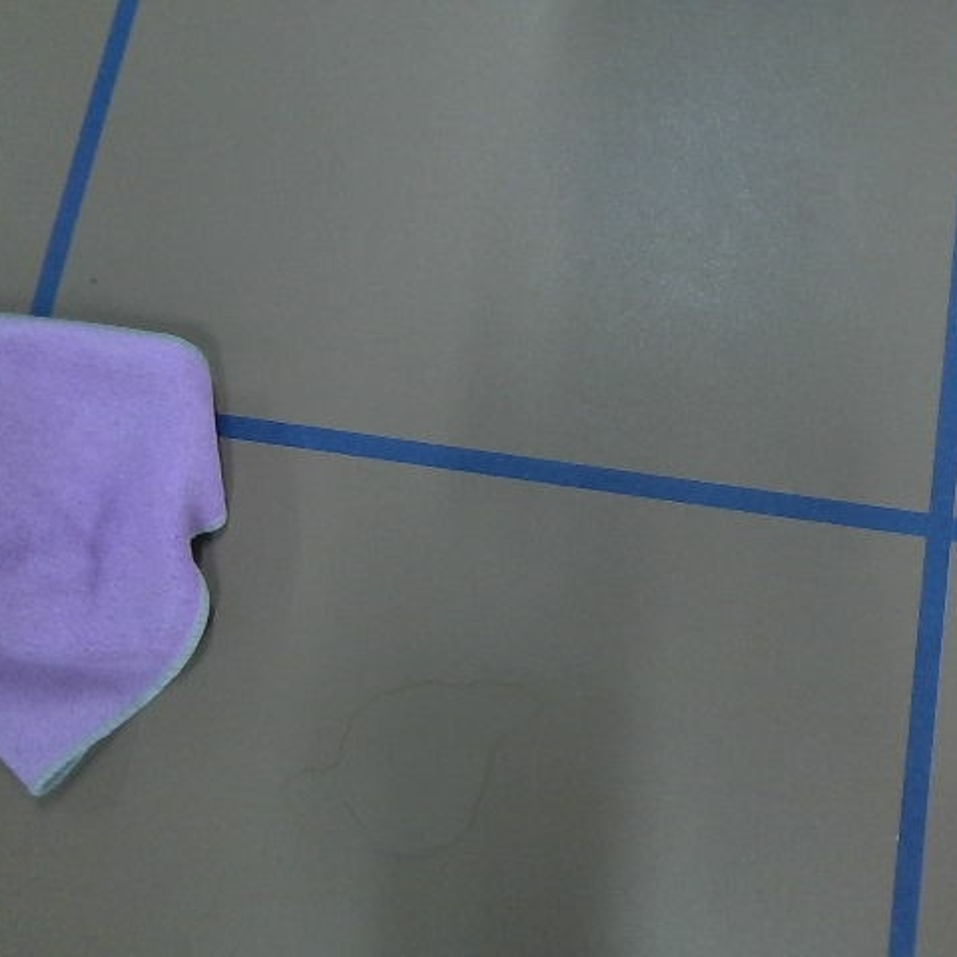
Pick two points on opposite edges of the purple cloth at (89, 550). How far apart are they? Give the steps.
True size ≈ 16.8 cm
Edges: (89, 325), (89, 744)
Apparent size = 744 - 325 = 419 px
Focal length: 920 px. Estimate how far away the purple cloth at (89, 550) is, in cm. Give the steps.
Distance = focal length * true size / apparent size = 920 * 16.8 / 419 = 36.9 cm
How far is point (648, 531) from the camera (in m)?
0.384
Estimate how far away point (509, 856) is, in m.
0.364
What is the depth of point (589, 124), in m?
0.416
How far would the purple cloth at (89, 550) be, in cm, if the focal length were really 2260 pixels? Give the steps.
Distance = focal length * true size / apparent size = 2260 * 16.8 / 419 = 90.6 cm
